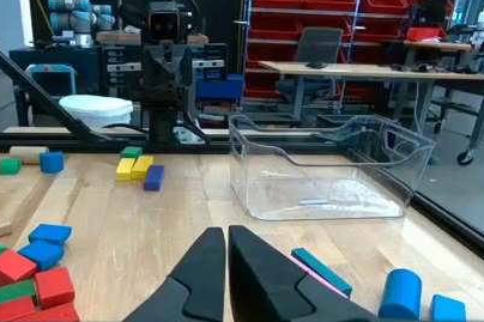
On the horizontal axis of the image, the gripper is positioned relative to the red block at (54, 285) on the right.
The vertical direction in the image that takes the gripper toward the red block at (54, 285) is down.
